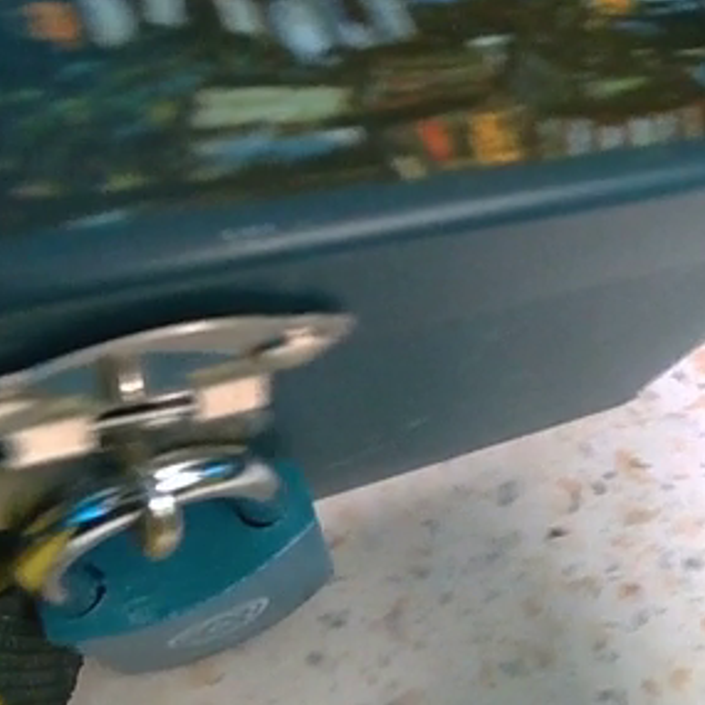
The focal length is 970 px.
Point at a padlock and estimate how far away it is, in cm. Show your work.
Position in the image: (246, 562)
Endpoints: (40, 608), (315, 516)
Span in pixels = √((315 − 40)² + (608 − 516)²) = 290 px
Real span ≈ 2.4 cm
Depth = focal length × real span ÷ span in pixels = 970 × 2.4 ÷ 290 = 8.0 cm
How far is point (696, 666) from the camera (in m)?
0.12
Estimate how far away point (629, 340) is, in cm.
10.9
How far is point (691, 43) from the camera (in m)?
0.07
